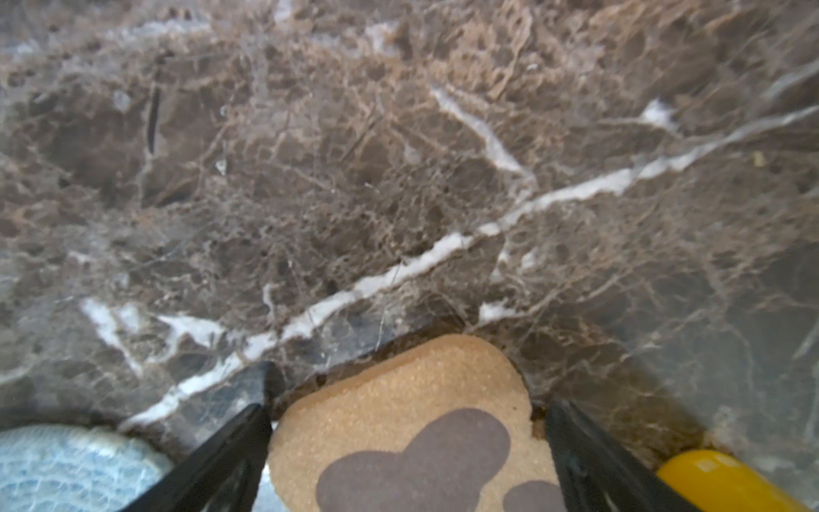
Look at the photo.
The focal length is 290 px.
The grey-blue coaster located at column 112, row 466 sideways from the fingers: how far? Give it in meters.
left 0.098
